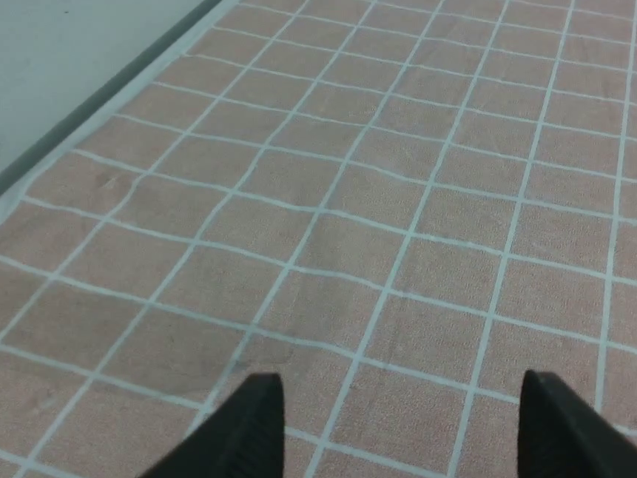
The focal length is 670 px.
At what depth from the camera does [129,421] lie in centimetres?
25.7

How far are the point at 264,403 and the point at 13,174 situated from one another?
33.4 centimetres

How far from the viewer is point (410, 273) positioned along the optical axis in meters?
0.303

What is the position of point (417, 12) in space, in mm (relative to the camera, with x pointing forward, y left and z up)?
(489, -73, 167)

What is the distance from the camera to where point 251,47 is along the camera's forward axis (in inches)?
18.07

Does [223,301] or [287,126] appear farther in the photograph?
[287,126]

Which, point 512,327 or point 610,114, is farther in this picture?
point 610,114

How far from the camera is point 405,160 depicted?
362 millimetres

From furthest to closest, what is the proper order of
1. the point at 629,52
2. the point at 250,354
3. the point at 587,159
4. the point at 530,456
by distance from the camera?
1. the point at 629,52
2. the point at 587,159
3. the point at 250,354
4. the point at 530,456

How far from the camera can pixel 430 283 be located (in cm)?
29.8

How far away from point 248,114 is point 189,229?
0.332ft

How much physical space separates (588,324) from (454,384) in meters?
0.067

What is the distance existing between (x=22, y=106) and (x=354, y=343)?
0.867 feet

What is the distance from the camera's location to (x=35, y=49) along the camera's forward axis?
1.368 feet

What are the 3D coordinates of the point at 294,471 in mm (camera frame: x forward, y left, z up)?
(238, 8, -82)

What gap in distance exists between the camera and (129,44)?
478 millimetres

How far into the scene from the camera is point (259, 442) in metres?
0.098

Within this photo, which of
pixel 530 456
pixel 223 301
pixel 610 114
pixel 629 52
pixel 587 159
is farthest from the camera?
pixel 629 52

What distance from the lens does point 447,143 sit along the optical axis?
1.225 ft

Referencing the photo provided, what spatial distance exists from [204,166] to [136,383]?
137mm

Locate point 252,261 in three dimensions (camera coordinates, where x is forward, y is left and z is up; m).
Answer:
(0.313, 0.030, -0.010)

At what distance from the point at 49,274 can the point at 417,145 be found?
0.197 metres

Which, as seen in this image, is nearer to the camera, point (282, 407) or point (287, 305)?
point (282, 407)
